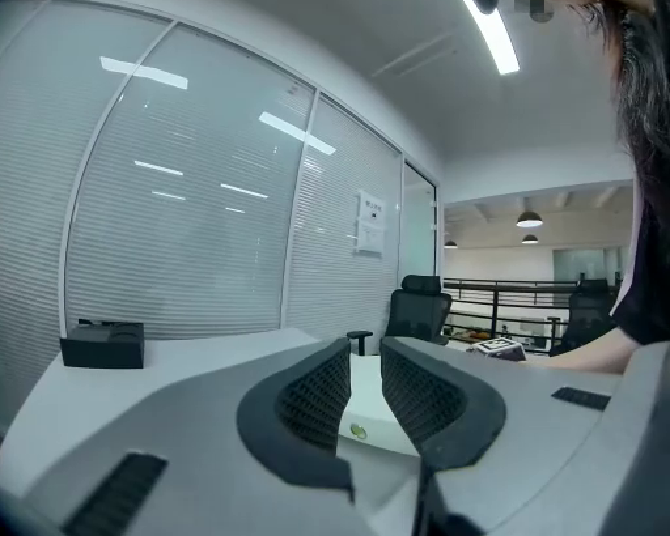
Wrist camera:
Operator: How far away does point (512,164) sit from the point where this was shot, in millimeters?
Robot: The camera is 1543 mm from point (512,164).
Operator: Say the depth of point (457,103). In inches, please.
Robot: It's roughly 68.4 in from the lens.
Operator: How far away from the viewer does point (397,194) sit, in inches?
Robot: Looks like 65.7 in.
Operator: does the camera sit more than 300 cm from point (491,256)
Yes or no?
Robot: Yes
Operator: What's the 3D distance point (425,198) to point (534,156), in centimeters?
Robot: It comes to 142.2 cm.
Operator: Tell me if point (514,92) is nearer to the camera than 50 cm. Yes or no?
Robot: No
